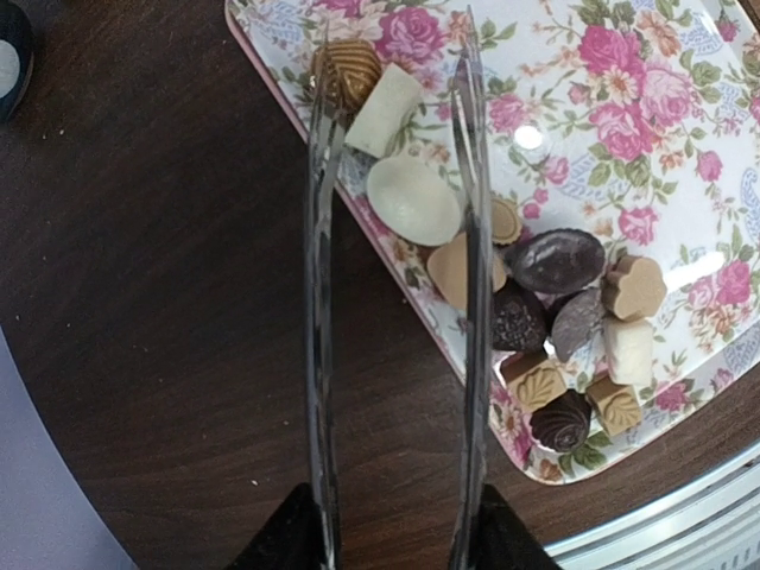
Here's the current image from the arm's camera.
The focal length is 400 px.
**If the floral tray seen at (637, 92) were picked up and set down at the pale cream chocolate seen at (447, 261), which way would it have moved across the image: left or right?**
left

**Tell me if the pale cream chocolate seen at (447, 261) is up or down from the floral tray seen at (637, 92) in this photo.**
down

